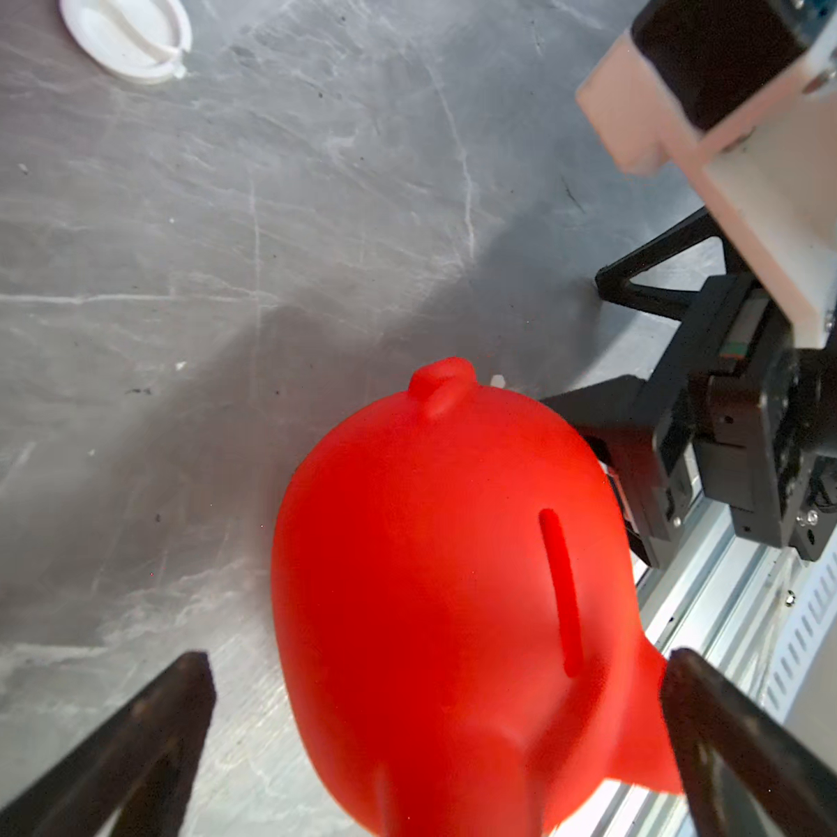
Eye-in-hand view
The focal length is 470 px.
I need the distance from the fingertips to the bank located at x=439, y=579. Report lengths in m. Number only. 0.019
